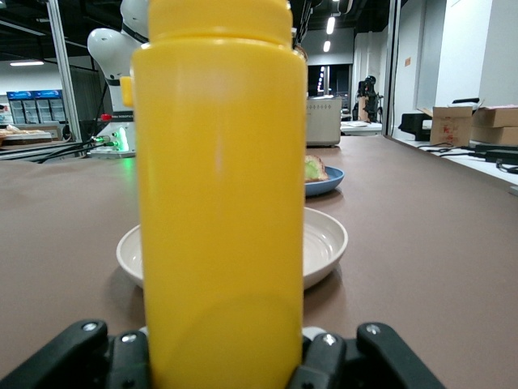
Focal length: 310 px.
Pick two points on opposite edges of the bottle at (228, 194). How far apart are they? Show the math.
Actual size ≈ 4.5 cm
Edges: (139, 194), (303, 194)
Size in pixels = 303 - 139 = 164 px
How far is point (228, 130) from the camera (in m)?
0.073
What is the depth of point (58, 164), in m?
0.917
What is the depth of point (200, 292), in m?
0.078
